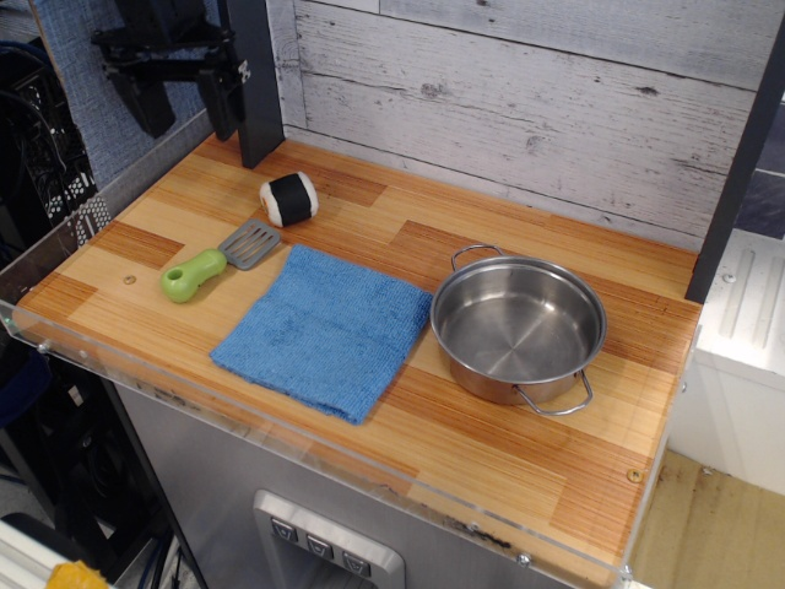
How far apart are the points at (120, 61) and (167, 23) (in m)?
0.052
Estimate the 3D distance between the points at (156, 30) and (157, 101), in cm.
6.8
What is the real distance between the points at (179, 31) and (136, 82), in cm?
5.0
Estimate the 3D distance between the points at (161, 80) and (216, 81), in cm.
4.8
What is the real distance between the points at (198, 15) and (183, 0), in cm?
1.6
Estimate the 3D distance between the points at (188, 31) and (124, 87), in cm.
5.8
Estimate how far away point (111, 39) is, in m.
0.456
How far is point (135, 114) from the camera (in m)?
0.482
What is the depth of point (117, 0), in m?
0.425
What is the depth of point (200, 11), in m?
0.459
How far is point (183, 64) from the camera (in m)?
0.456
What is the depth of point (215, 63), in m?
0.441
